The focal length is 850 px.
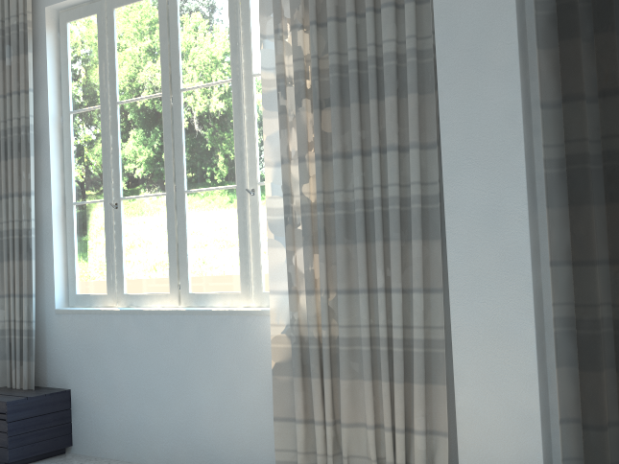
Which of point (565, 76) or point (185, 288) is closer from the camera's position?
point (565, 76)

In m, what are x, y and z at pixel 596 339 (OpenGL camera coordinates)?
(1.14, -0.43, -3.50)

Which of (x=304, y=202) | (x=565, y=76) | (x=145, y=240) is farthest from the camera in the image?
(x=145, y=240)

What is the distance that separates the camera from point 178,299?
5011 millimetres

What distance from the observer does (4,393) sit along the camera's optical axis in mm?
5280

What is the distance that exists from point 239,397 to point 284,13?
2.07 meters

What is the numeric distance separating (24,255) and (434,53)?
302 centimetres

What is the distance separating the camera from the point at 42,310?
5515 mm

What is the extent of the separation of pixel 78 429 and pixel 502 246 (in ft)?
9.99

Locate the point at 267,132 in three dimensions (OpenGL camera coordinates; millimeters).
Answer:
(-221, 519, -4433)

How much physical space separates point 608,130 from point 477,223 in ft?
2.17

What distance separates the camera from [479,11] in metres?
3.77

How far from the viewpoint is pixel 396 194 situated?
4.00 metres

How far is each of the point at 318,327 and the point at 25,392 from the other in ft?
7.15

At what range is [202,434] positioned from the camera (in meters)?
4.78

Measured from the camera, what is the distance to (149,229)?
16.9 ft

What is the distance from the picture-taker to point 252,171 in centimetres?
471

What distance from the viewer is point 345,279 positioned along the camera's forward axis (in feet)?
13.7

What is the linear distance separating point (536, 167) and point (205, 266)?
2.00 meters

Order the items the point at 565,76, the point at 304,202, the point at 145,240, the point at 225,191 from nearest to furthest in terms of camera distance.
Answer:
the point at 565,76, the point at 304,202, the point at 225,191, the point at 145,240

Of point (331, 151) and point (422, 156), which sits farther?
point (331, 151)

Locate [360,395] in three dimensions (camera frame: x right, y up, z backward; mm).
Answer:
(244, -793, -4168)
